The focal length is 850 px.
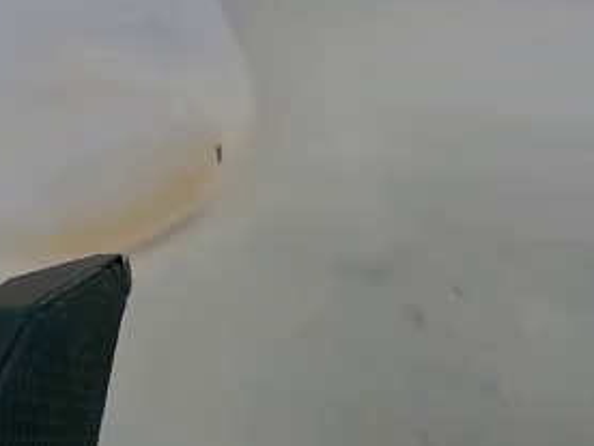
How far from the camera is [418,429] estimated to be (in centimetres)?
13.9

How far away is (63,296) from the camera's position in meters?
0.083

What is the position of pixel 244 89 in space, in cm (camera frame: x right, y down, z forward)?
(-1.3, -3.4, 21.5)

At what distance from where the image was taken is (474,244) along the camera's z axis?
171 millimetres

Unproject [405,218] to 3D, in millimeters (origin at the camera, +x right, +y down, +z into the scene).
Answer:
(23, -1, 178)

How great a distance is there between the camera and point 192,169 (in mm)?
195

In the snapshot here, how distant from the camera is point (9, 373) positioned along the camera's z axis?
69mm

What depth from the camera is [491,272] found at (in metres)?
0.165

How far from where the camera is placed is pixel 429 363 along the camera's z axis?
149mm

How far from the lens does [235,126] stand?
205mm

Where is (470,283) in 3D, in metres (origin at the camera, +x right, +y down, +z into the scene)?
(0.034, 0.012, 0.163)

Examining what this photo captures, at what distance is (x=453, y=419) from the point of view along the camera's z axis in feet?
0.458
